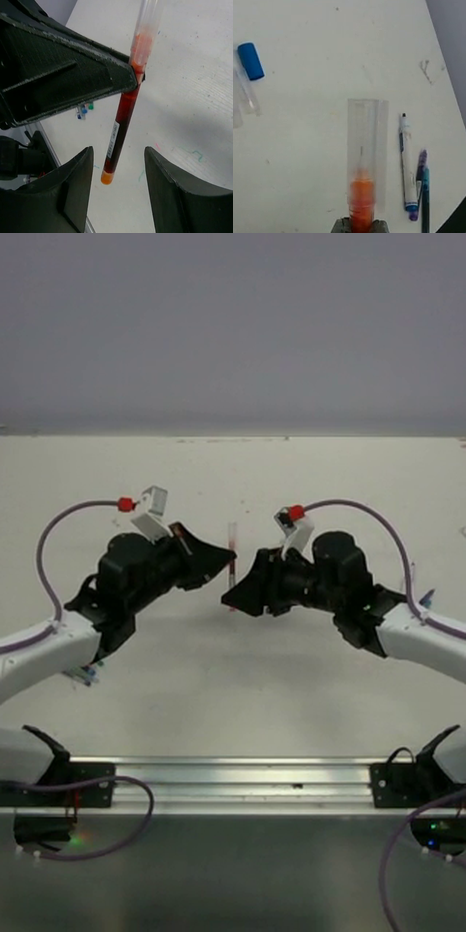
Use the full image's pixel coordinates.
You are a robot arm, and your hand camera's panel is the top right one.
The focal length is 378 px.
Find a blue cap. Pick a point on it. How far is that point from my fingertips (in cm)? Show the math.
Where the fingertips would meet: pixel (368, 227), depth ≈ 14.8 cm
Blue cap: pixel (250, 61), depth ≈ 33.3 cm
Ahead = object depth − fingertip depth = 33.3 − 14.8 = 18.5 cm
Right of the fingertips ≈ -11.6 cm
Down from the fingertips ≈ -11.6 cm
Total distance = √(ahead² + right² + down²) = √(18.5² + (-11.6)² + (-11.6)²) = 24.7 cm
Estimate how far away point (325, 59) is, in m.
0.434
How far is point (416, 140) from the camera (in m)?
0.547
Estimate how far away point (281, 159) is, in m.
0.348
